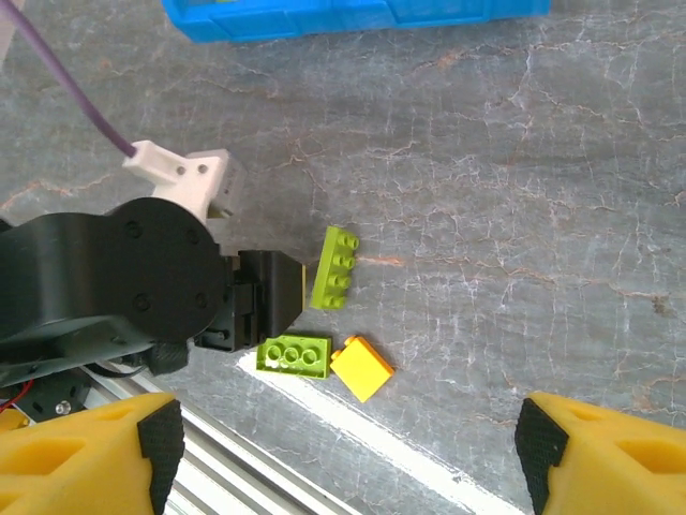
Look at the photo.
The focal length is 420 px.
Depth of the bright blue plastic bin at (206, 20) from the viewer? 0.354 metres
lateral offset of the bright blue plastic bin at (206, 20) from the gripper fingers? 0.121 metres to the left
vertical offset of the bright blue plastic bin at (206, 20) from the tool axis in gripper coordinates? 0.096 metres up
